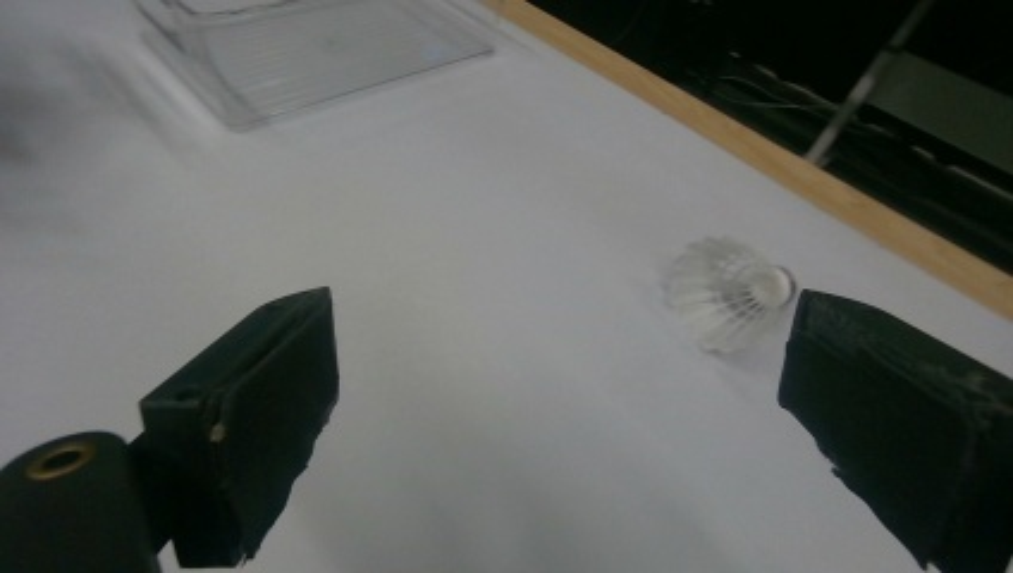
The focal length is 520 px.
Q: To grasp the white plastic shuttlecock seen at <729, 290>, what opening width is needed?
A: Roughly 7 cm
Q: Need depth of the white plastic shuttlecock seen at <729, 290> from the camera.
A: Roughly 32 cm
